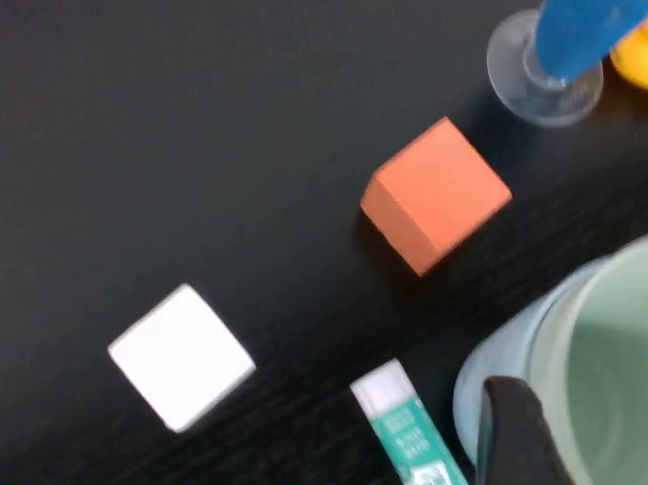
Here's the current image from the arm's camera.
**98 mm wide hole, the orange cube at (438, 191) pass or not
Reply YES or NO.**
YES

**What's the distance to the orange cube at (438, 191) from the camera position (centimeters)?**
Roughly 26.3 cm.

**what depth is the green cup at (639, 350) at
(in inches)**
Maybe 9.1 in.

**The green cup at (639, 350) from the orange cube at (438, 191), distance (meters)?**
Around 0.091 m.

